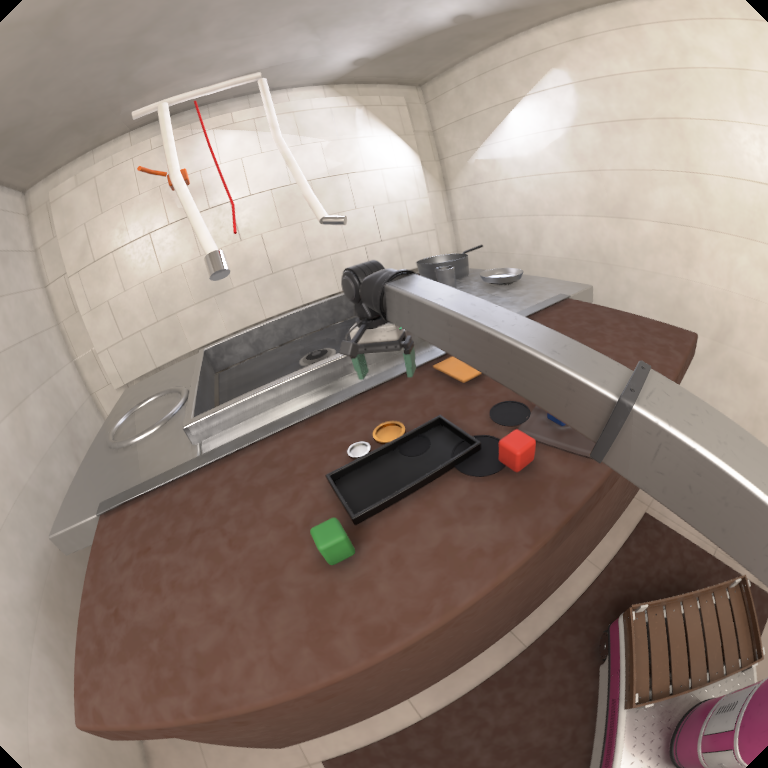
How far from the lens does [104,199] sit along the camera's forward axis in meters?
1.272

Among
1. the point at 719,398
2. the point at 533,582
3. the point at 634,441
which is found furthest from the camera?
the point at 719,398

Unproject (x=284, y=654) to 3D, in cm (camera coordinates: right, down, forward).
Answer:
(-13.9, 37.9, 31.6)

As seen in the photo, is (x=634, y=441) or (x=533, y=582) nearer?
(x=634, y=441)

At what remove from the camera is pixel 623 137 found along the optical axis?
102.0 centimetres

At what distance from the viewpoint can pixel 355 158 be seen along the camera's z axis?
79.28 inches

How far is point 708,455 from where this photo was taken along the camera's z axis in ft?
0.529

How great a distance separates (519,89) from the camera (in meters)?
1.349

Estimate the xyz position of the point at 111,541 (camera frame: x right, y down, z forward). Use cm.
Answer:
(-69.4, 40.1, 52.6)

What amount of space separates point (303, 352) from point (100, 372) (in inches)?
65.53

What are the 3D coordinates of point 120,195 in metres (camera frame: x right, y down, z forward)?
(-1.752, -1.254, 1.327)

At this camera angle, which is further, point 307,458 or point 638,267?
point 638,267

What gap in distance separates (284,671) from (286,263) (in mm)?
2268

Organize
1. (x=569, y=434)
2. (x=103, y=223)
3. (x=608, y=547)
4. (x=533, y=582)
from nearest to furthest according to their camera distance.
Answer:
(x=569, y=434) → (x=533, y=582) → (x=608, y=547) → (x=103, y=223)

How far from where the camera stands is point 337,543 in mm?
429

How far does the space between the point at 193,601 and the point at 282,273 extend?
6.931 ft

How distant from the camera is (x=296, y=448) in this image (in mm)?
748

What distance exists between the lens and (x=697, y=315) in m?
1.127

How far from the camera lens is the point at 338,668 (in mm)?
294

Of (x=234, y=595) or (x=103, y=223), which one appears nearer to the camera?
(x=234, y=595)

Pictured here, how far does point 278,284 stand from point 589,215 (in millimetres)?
2165

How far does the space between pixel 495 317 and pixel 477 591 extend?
36.7 centimetres

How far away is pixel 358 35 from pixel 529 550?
2453 mm
